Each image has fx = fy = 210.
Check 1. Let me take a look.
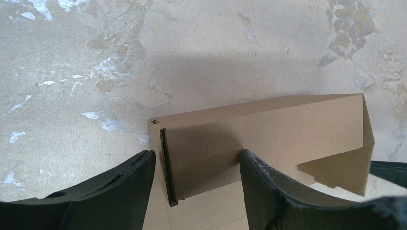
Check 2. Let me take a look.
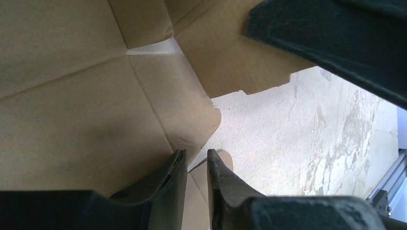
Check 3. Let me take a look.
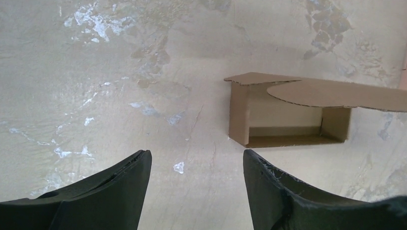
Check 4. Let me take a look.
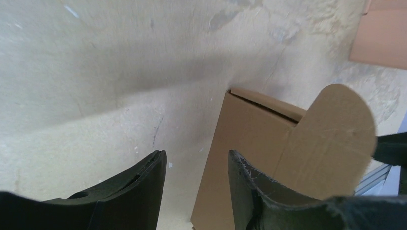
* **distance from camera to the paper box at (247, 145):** 19.3 cm.
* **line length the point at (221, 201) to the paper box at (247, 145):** 7.1 cm.
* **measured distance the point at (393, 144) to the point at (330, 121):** 12.8 cm.
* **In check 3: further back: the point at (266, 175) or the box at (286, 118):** The box at (286, 118).
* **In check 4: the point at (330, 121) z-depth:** 13.6 cm.
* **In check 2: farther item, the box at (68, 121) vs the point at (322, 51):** The box at (68, 121).
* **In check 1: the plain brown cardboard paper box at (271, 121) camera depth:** 15.3 cm.
